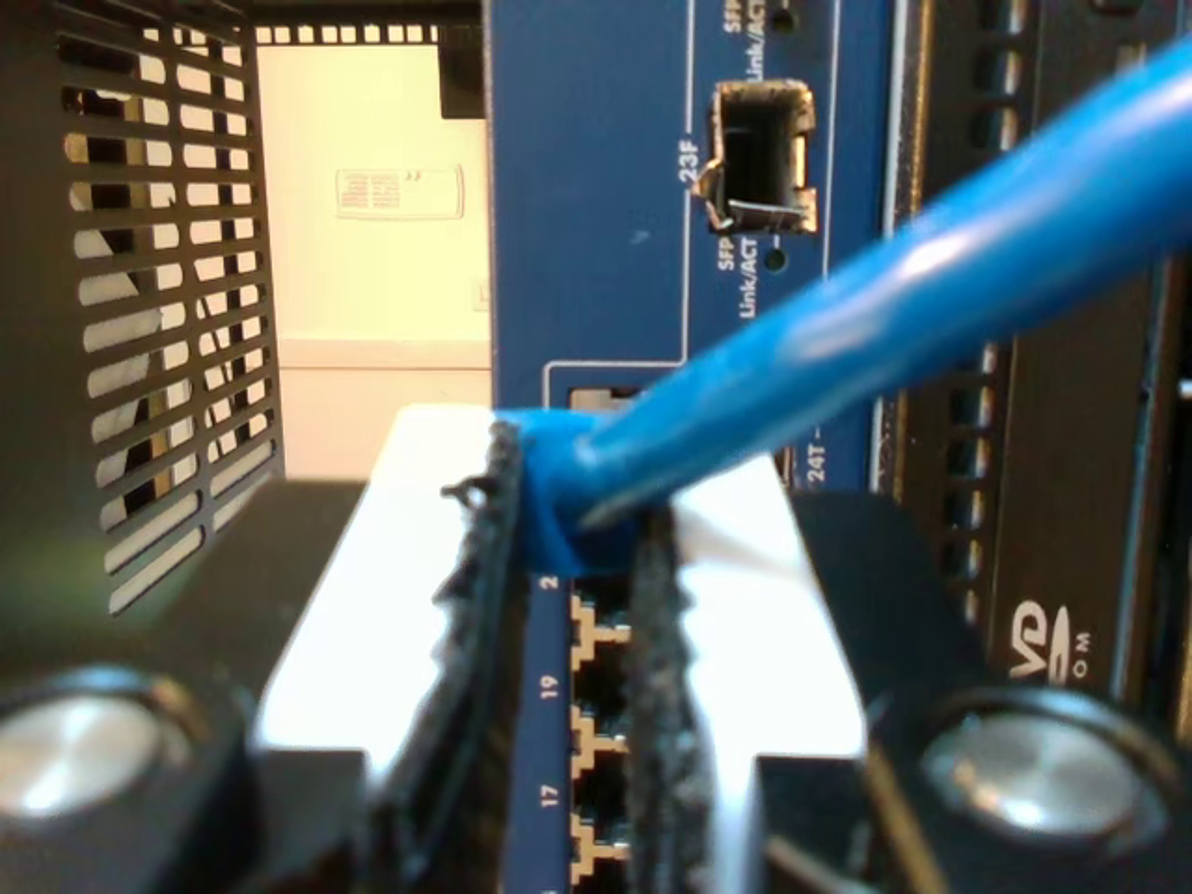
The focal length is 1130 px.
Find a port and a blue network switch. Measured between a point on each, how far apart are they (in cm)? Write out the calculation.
Port: pixel (751, 185), depth ≈ 12.9 cm
Blue network switch: pixel (619, 284), depth ≈ 13.2 cm
Offset across the image ≈ 1.8 cm
Depth offset = 13.2 - 12.9 = 0.3 cm
Distance = sqrt(offset across the image^2 + depth offset^2) = sqrt(1.8^2 + 0.3^2) = 1.8 cm
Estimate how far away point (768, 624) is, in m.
0.076
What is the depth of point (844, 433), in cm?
13.6
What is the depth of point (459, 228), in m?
2.744
